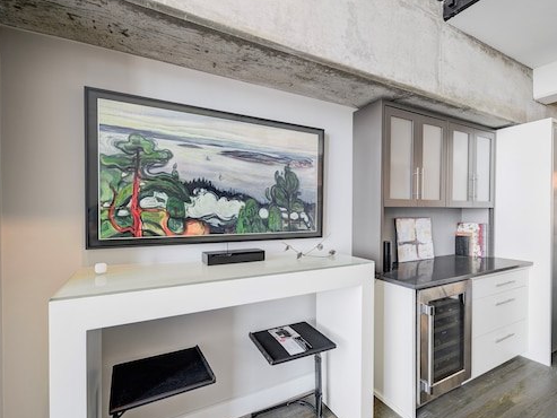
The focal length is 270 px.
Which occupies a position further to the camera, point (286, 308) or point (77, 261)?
point (286, 308)

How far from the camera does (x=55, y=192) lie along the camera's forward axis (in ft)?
4.47

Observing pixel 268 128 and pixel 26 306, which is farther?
pixel 268 128

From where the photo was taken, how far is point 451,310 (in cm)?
215

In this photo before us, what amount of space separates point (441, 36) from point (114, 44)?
7.53 ft

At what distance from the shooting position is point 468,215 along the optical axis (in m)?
3.17

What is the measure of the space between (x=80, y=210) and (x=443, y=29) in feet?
9.29

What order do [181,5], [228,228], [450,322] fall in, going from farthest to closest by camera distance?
[450,322], [228,228], [181,5]

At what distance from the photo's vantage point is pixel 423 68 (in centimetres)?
199

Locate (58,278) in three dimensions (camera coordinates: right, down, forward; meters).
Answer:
(-1.17, 0.36, 1.37)

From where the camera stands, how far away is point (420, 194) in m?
2.37

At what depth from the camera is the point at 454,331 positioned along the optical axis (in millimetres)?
2174

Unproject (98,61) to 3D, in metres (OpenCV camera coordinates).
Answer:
(-1.01, -0.82, 1.45)

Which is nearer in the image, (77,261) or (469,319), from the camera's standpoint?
(77,261)

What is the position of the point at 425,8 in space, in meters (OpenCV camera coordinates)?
(1.07, -1.48, 2.02)

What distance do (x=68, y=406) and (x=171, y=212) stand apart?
957 millimetres

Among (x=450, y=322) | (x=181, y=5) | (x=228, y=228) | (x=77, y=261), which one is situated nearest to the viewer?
(x=181, y=5)

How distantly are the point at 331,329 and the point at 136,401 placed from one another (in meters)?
1.30

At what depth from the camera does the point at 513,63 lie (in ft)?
8.81

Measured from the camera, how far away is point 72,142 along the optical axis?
1.40 metres

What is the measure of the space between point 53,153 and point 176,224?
2.39ft

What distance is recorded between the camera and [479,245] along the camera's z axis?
297 cm

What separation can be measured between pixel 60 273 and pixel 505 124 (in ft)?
12.8
